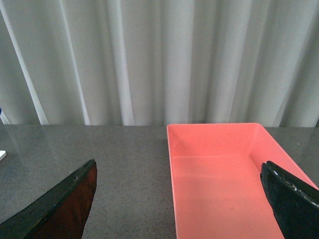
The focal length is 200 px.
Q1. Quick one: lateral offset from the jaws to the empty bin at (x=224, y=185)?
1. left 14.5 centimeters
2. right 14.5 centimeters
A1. 2

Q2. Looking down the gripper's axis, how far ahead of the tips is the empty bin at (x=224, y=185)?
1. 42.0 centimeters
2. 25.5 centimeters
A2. 2

